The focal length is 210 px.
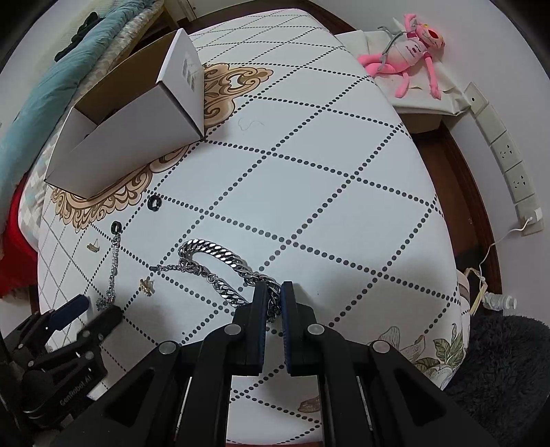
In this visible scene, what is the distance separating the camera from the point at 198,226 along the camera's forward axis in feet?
0.49

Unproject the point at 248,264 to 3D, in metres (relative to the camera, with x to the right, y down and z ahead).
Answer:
(-0.017, 0.020, 0.137)

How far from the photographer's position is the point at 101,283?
157 mm

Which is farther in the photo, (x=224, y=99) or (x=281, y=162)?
(x=224, y=99)

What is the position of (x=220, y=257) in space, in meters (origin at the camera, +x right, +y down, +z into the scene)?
(-0.036, 0.016, 0.140)

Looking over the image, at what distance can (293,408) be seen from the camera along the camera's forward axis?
111 millimetres

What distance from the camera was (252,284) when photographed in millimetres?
132

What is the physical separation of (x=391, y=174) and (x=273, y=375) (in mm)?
162

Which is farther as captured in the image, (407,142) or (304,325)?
(407,142)

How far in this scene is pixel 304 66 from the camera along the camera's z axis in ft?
0.54

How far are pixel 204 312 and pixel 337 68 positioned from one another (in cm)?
24.9

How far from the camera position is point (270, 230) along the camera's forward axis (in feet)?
0.46

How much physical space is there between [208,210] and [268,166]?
0.05 m

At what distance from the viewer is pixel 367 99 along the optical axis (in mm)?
146

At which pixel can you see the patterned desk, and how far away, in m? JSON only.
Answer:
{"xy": [344, 193], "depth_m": 0.135}

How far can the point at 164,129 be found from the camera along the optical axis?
138 millimetres

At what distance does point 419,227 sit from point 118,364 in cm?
29.1

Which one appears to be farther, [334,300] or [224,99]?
[224,99]
